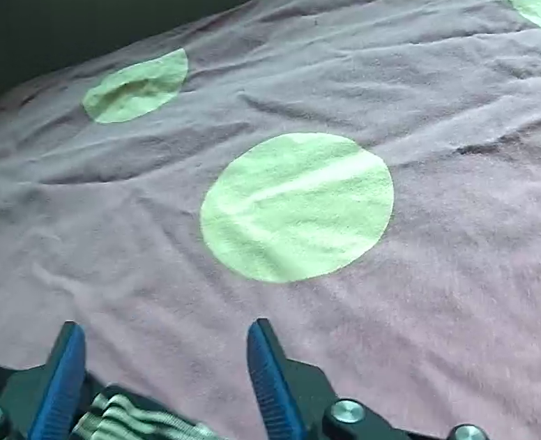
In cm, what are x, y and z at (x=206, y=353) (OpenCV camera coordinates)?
(-2.9, 6.4, 19.6)

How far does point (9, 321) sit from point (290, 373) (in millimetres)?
237

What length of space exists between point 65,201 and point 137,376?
16.1 cm

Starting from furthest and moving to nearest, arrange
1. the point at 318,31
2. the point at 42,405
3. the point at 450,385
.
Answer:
the point at 318,31, the point at 450,385, the point at 42,405

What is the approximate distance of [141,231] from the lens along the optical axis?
9.97 inches

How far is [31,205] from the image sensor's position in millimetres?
305

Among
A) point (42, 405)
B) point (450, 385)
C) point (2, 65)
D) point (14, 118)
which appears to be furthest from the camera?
point (2, 65)

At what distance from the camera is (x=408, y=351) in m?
0.169

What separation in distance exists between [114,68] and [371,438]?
405 mm

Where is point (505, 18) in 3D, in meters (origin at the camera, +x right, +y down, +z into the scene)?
(0.177, -0.138, 0.248)

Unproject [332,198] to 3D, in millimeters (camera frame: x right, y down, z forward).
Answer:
(33, -11, 223)

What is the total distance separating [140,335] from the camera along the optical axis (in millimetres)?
211

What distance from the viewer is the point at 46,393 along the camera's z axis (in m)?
0.078

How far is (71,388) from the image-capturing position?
0.305 ft

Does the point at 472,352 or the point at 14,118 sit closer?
the point at 472,352

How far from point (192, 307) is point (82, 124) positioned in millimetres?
222

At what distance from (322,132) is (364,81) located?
0.161ft

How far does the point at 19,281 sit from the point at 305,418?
0.261 m

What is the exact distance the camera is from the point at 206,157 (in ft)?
0.885

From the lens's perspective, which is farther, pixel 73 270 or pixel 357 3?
pixel 357 3

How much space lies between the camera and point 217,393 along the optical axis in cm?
18.2

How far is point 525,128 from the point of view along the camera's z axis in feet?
0.670

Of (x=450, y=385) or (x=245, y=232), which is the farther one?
(x=245, y=232)
